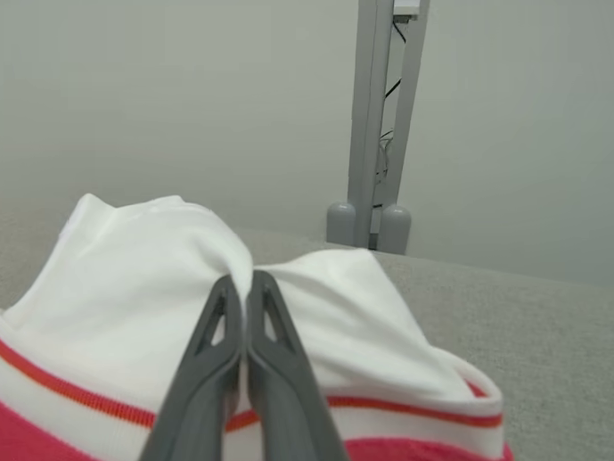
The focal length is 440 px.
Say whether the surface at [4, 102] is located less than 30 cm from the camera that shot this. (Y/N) N
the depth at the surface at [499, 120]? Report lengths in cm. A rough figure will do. 50 cm
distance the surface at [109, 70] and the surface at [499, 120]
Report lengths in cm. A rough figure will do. 50 cm
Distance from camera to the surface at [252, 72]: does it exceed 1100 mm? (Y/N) N
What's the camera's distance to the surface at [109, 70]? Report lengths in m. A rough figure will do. 0.59 m
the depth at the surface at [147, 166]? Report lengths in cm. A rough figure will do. 66 cm
